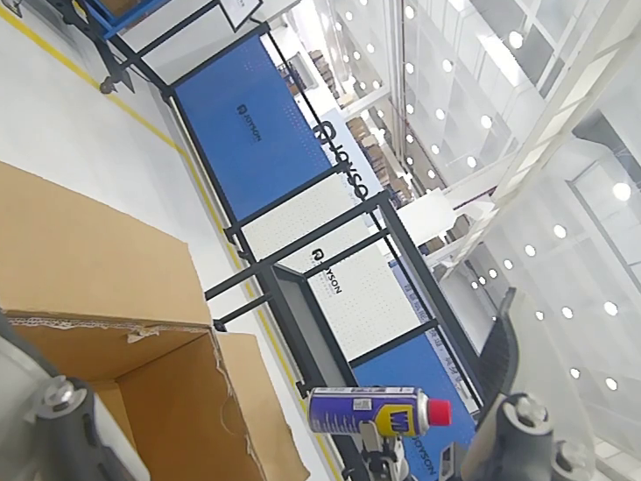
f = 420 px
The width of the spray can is 60mm.
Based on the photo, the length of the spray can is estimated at 194mm.
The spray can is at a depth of 584mm.
